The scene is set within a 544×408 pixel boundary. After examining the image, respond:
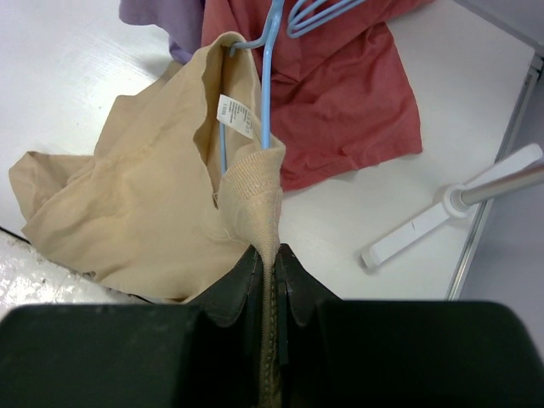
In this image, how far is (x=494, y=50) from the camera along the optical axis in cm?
61.0

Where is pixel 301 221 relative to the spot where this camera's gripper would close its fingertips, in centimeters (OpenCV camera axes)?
(4.9, 0.7, 35.8)

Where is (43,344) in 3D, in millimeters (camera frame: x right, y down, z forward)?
(-22, 14, 32)

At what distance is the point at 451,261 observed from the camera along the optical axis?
53.5 centimetres

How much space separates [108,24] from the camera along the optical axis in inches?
19.97

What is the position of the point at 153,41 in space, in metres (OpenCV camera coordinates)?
(-0.179, -0.250, 0.514)

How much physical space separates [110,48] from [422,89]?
1.678ft

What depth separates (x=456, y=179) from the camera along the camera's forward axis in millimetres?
556

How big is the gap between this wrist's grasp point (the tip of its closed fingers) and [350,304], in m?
0.115

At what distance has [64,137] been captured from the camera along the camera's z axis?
1.555 ft

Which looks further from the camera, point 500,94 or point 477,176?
point 500,94

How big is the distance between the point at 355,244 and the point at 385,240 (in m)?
0.044

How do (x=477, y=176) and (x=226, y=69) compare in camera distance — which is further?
(x=477, y=176)

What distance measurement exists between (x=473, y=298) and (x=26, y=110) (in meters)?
0.741

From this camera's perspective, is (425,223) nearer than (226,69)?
No

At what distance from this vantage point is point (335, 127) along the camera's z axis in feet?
1.704

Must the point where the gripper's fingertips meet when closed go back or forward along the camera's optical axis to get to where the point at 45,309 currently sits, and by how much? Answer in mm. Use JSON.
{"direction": "back", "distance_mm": 115}

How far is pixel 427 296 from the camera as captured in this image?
20.46 inches

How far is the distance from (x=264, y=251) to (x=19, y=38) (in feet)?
1.883

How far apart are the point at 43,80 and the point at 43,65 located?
24 mm

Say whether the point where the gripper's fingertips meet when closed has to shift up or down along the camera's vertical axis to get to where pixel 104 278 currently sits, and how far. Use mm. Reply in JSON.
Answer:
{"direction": "down", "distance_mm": 76}

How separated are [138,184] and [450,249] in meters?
0.485

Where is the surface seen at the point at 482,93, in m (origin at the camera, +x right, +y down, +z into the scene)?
(0.381, -0.196, 0.591)

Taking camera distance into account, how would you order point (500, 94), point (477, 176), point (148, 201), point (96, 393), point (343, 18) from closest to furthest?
1. point (96, 393)
2. point (148, 201)
3. point (343, 18)
4. point (477, 176)
5. point (500, 94)

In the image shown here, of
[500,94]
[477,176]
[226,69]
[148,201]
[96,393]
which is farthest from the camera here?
[500,94]

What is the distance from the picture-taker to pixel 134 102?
488 millimetres

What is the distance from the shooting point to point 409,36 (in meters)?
0.585
